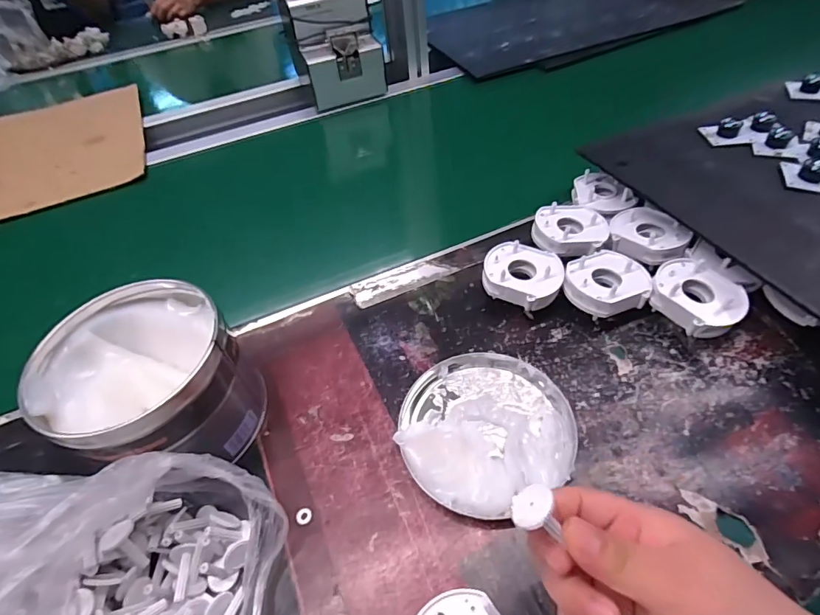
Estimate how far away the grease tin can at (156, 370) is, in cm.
33.9
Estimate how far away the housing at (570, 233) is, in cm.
44.4
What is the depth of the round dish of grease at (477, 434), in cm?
33.7
